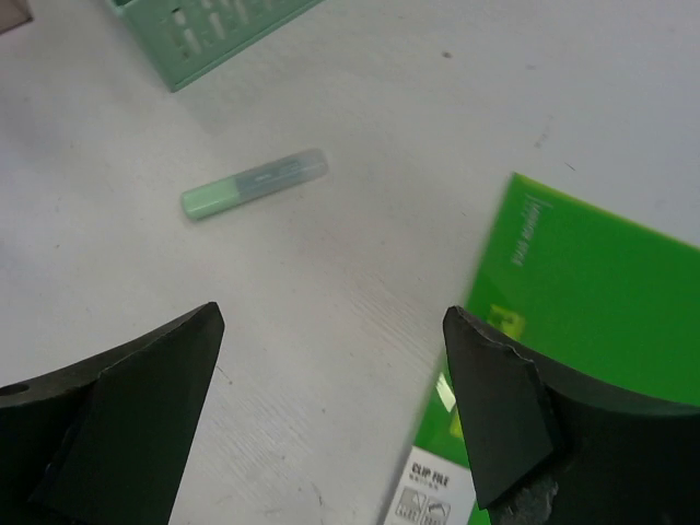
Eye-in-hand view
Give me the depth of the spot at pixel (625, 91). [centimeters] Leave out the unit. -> 36.4
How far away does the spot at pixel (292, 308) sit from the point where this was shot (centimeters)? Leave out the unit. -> 33.2
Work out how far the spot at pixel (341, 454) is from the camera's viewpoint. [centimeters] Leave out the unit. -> 30.8
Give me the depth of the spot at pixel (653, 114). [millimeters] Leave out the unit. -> 359
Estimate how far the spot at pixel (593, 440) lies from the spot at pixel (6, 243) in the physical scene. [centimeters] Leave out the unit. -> 43.4
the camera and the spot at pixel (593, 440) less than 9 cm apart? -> yes
